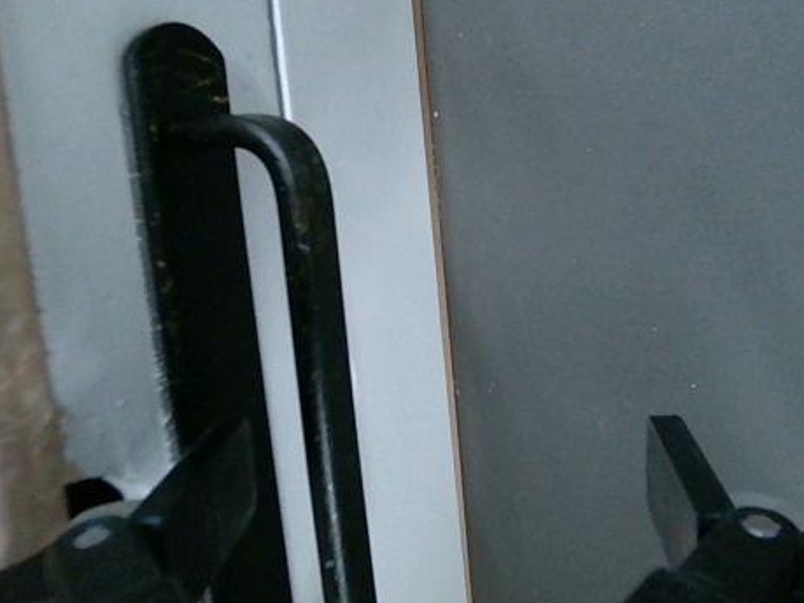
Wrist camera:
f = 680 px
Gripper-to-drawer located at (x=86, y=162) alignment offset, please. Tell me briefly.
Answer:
I'd say 6.9 centimetres left and 7.3 centimetres up.
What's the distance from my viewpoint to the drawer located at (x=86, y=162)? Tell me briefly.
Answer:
Around 13.1 centimetres.
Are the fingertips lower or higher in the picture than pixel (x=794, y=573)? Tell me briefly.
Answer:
In the picture, the fingertips appear higher than pixel (x=794, y=573).
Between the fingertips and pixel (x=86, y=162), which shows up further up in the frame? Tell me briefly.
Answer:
Pixel (x=86, y=162) is further up in the frame.
